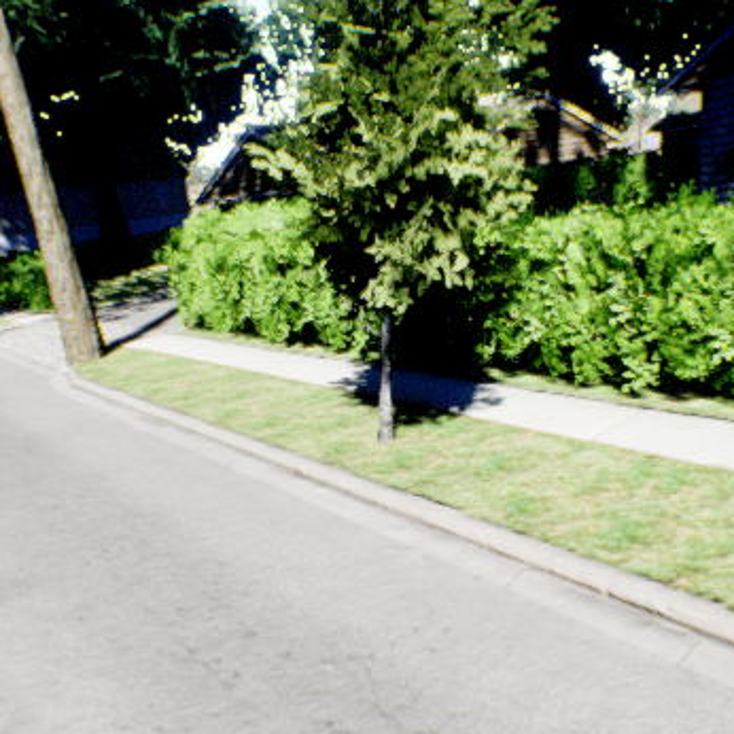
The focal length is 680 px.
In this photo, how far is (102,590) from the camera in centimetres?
572

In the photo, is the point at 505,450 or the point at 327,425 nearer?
the point at 505,450

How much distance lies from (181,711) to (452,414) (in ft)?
16.6

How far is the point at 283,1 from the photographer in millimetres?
6554

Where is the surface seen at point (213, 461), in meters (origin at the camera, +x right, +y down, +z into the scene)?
(-1.87, 1.18, 8.44)

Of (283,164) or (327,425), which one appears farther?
(327,425)

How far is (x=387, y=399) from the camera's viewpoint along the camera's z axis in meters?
7.63

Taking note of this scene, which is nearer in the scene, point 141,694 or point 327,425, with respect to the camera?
point 141,694

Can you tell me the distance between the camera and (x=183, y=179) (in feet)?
219

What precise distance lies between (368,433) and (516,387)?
2.30 metres

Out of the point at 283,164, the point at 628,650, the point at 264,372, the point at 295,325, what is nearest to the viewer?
the point at 628,650

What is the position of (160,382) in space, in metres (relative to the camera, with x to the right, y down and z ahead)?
(-3.73, 0.32, 12.60)

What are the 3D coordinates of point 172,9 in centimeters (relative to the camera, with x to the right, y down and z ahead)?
(-1165, -2158, 4311)

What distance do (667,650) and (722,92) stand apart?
57.8ft

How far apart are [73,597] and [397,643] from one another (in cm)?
293

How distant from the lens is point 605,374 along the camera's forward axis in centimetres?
941

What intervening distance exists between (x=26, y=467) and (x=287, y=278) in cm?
612

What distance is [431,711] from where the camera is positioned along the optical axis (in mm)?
3773

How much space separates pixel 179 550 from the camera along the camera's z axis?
6.23 metres

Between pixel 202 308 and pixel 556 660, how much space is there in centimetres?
1483

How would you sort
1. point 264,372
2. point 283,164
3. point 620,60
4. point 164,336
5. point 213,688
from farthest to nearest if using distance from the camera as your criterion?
1. point 620,60
2. point 164,336
3. point 264,372
4. point 283,164
5. point 213,688

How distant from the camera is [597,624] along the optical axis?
4.28 metres

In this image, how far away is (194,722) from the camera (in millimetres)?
4010
